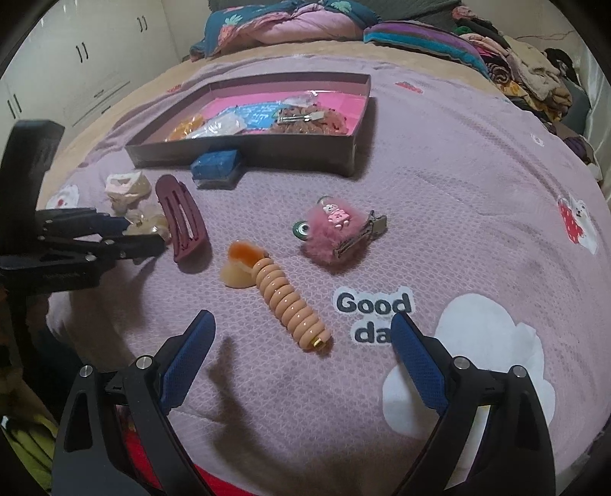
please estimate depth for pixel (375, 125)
23.6 centimeters.

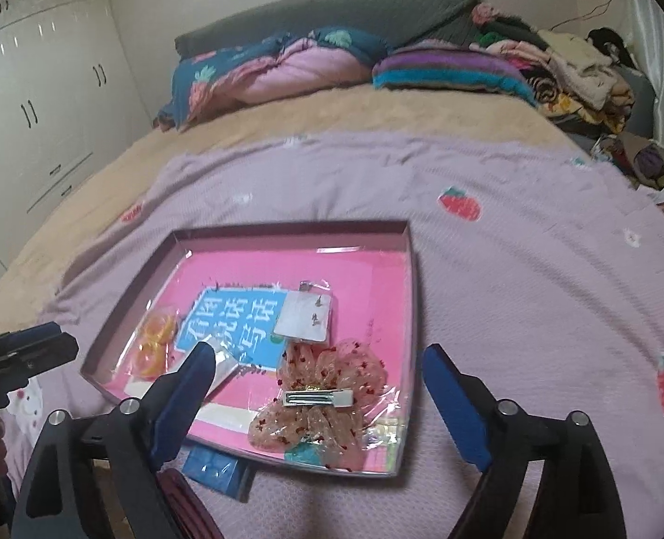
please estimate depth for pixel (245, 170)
49.1 centimeters.

